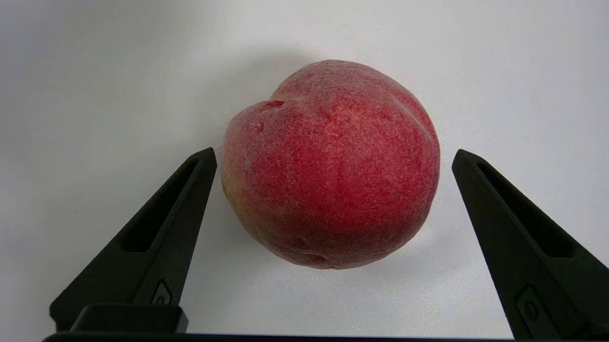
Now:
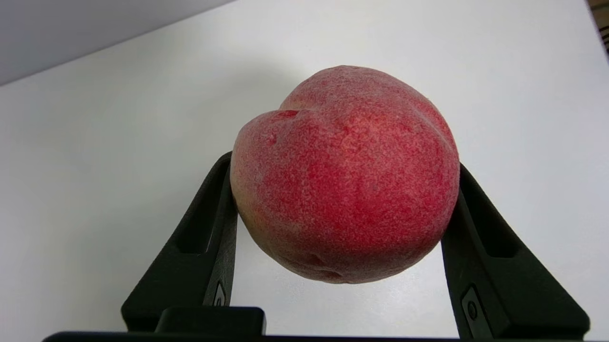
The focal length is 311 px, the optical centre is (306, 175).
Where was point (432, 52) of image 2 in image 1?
out of view
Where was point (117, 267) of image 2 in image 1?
[62, 269]
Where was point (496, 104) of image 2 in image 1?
[551, 34]
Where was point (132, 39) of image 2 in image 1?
out of view
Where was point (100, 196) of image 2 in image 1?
[26, 179]
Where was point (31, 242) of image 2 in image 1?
out of view
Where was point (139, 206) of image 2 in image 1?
[81, 190]
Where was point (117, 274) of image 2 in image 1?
[64, 278]
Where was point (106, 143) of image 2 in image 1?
[24, 106]
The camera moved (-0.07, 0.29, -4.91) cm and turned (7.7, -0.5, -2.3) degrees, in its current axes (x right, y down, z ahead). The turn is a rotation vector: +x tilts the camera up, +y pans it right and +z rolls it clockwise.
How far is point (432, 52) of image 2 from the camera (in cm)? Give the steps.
Same point in image 1: out of view, so can't triangulate
Estimated depth ≈ 22.3 cm
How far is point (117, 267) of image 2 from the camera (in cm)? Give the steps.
Same point in image 1: (62, 269)
Lens distortion: small
Without the rotation = (62, 269) rotated by (-7.7, 0.5, 2.3) degrees = (50, 305)
Disparity in x = 50 − 117 = -67 px
Pixels from centre = 50 − 306 = -256 px
Depth = (focal length × move right − pixels from centre × move ahead) ÷ disparity = (311 × (-0.07) − (-256) × (-4.91)) ÷ (-67) = (-21.77 − 1256.96) ÷ (-67) = -1278.73 ÷ (-67) = 19.1 cm
